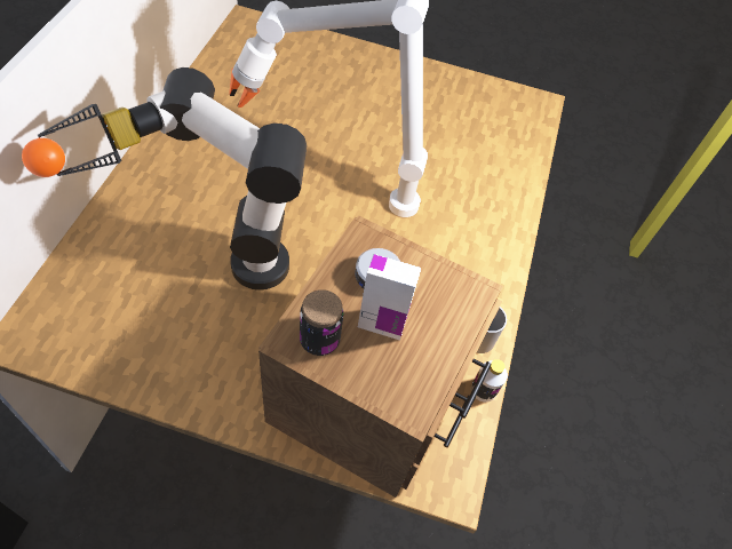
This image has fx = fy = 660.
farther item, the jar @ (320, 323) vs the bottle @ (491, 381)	The bottle
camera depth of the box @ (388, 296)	1.06 m
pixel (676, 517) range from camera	2.15 m
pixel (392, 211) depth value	1.74 m
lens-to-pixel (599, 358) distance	2.46 m
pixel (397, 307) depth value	1.07 m
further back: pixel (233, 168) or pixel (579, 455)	Pixel (579, 455)
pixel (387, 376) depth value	1.12 m
